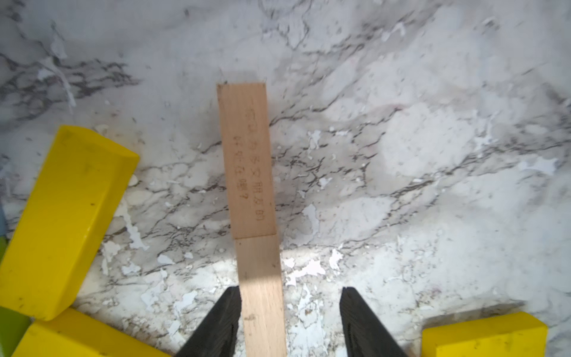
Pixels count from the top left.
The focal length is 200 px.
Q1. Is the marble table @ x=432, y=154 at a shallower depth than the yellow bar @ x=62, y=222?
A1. No.

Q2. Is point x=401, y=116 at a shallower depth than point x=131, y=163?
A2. No.

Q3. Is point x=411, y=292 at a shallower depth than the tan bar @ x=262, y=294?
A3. No.

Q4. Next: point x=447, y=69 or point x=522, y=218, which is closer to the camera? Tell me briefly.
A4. point x=447, y=69

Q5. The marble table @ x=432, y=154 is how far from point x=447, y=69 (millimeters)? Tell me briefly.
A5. Close to 49 millimeters.

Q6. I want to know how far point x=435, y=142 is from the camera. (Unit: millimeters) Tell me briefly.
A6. Close to 129 millimeters.

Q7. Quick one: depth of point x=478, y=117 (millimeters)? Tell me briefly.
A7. Somewhere near 130 millimeters.

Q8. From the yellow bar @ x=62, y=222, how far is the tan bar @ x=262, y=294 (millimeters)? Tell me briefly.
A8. Approximately 105 millimeters.

